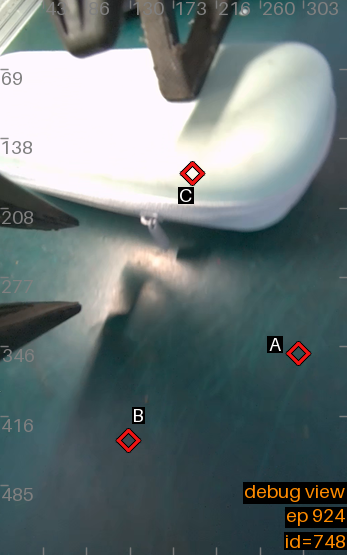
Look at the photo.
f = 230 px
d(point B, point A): 7.1cm.
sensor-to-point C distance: 8.1cm.
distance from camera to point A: 8.4cm.
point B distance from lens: 9.6cm.
